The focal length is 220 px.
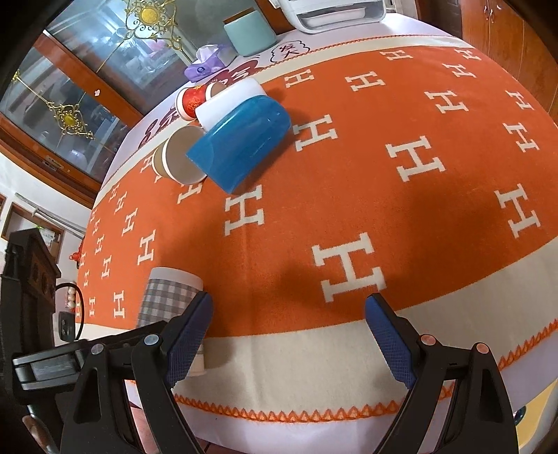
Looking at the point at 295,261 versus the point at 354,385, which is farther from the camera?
the point at 295,261

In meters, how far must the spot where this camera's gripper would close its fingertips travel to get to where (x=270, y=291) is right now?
0.045

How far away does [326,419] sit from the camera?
0.118m

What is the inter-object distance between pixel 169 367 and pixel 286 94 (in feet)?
1.085

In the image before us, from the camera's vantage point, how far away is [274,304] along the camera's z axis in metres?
0.166

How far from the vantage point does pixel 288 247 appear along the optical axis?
0.179 m

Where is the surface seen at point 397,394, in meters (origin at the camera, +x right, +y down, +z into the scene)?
(0.077, 0.109, 0.107)

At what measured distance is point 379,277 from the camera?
0.143 meters

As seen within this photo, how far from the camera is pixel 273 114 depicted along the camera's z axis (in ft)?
0.606

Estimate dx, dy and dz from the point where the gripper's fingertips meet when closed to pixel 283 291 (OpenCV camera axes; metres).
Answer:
(-0.005, 0.004, 0.038)

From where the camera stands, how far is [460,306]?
0.111m

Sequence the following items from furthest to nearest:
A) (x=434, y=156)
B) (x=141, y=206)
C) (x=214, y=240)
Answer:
(x=141, y=206) > (x=214, y=240) > (x=434, y=156)

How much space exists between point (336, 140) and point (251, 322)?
18.9cm

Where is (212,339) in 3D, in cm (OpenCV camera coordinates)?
(-7.1, 9.3, 17.6)

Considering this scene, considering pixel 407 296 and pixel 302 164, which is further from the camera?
pixel 302 164

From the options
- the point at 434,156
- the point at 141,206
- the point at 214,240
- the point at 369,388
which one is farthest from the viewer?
the point at 141,206

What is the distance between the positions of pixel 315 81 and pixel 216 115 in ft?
0.502

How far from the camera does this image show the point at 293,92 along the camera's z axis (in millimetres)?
257

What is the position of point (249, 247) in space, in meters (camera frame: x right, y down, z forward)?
(-0.035, 0.007, 0.193)

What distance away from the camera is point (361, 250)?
6.07 inches

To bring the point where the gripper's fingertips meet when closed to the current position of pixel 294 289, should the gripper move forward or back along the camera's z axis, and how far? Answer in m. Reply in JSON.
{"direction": "forward", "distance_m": 0.035}

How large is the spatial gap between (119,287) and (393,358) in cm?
38.3

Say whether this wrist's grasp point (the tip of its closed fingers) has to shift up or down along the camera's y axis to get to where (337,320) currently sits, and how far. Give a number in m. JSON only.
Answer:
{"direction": "down", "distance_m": 0.021}

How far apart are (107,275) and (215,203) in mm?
300

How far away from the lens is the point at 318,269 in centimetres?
16.3

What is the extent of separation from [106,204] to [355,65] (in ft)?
2.151
